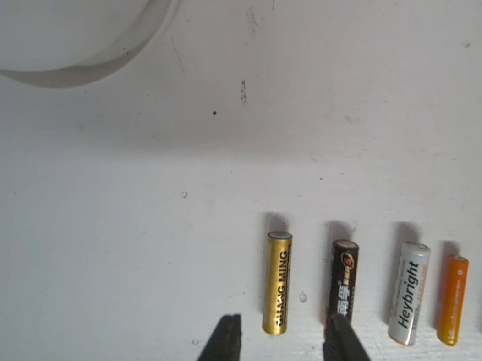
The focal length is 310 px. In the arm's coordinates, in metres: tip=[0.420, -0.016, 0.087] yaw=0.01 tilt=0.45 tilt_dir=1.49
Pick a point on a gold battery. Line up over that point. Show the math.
Gold battery: pixel (278, 237)
Where the gripper would land: (280, 254)
Gap right in the image ≈ -0.001 m
Gap up in the image ≈ 0.008 m
Image right, in the arm's axes = (cos(yaw), sin(yaw)) = (cos(0.01), sin(0.01)) = (1.000, 0.010)
Image up, in the arm's axes = (-sin(yaw), cos(yaw)) = (-0.010, 1.000)
Move = gap right × image right + gap up × image up = -0.001 × (1.000, 0.010) + 0.008 × (-0.010, 1.000) = (-0.001, 0.008) m
Goal = tip + move = (0.420, -0.016) + (-0.001, 0.008) = (0.419, -0.008) m
Distance to move = √((-0.001)² + 0.008²) = 0.008 m
Lined up already (within 0.02 m)? 0.008 < 0.02, so yes
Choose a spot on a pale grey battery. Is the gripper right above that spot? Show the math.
Pale grey battery: pixel (415, 252)
Where the gripper would land: (280, 254)
Gap right in the image ≈ 0.070 m
Gap up in the image ≈ 0.000 m
Image right, in the arm's axes = (cos(yaw), sin(yaw)) = (cos(0.01), sin(0.01)) = (1.000, 0.010)
Image up, in the arm's axes = (-sin(yaw), cos(yaw)) = (-0.010, 1.000)
Move = gap right × image right + gap up × image up = 0.070 × (1.000, 0.010) + 0.000 × (-0.010, 1.000) = (0.070, 0.001) m
Goal = tip + move = (0.420, -0.016) + (0.070, 0.001) = (0.490, -0.015) m
Distance to move = √(0.070² + 0.001²) = 0.070 m
Lined up (within 0.02 m)? 0.070 ≥ 0.02, so no
